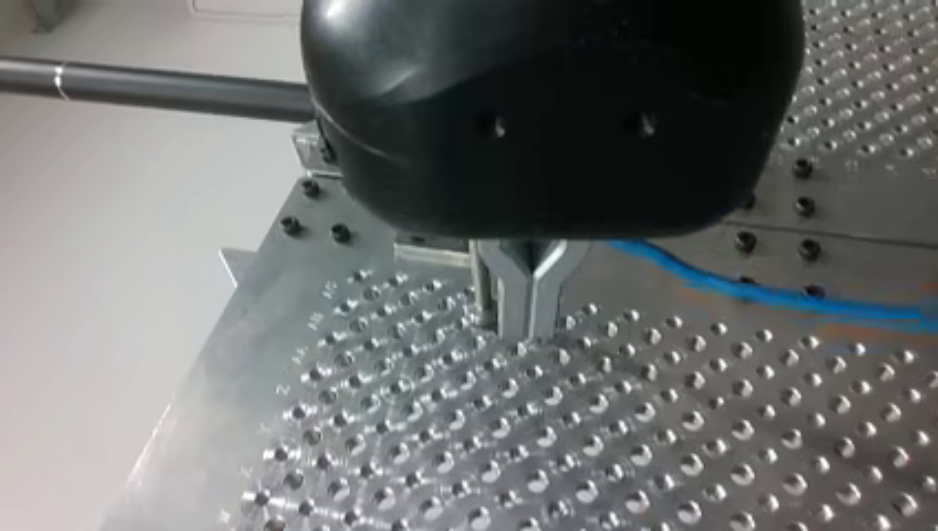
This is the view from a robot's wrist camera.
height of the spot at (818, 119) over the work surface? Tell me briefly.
Its height is 0 millimeters.
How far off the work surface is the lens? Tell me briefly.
The camera is at 264 millimeters.
